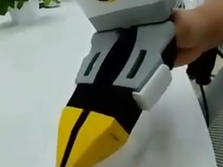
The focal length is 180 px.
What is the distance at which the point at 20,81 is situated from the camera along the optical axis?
282 mm

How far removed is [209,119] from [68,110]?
21.3 cm

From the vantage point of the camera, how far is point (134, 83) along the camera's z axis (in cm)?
12.1

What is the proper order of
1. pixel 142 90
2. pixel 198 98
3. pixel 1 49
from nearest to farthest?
pixel 142 90, pixel 198 98, pixel 1 49

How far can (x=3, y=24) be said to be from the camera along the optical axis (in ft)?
2.583

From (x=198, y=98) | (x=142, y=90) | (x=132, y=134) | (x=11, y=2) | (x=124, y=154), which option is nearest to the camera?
(x=142, y=90)

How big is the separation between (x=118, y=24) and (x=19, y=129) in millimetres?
158

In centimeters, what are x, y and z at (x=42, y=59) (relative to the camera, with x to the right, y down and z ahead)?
(-14.6, -5.4, 37.0)

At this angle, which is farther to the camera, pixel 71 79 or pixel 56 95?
pixel 71 79

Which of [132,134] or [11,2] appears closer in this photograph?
[132,134]

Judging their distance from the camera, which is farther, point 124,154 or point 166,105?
point 166,105

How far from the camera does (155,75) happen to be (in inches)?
4.72

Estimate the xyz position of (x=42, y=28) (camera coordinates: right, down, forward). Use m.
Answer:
(-0.259, -0.224, 0.650)

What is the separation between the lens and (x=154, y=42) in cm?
13.4

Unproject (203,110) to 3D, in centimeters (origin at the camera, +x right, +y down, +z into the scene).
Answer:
(14.8, 3.7, 26.1)

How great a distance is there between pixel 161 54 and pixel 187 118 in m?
0.142

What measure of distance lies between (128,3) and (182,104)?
18.4cm

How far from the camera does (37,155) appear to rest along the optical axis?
158 mm

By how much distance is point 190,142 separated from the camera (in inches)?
7.63

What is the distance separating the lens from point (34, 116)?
208 mm

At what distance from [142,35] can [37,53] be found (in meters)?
0.326

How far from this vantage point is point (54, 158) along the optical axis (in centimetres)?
15.9

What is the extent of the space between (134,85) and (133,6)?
6.2cm
